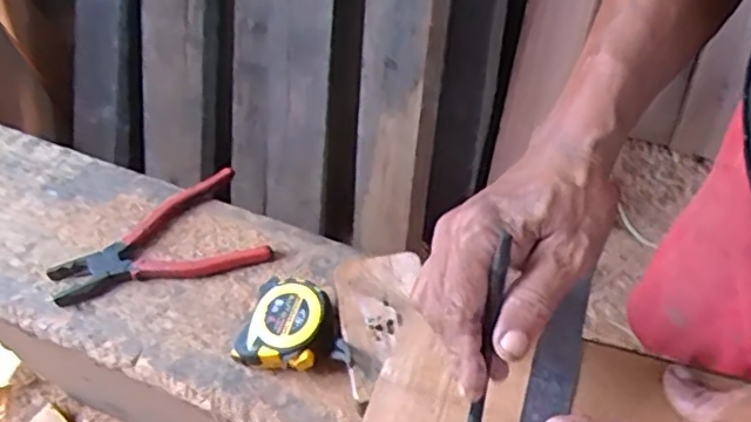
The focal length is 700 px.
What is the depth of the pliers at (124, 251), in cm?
63.3
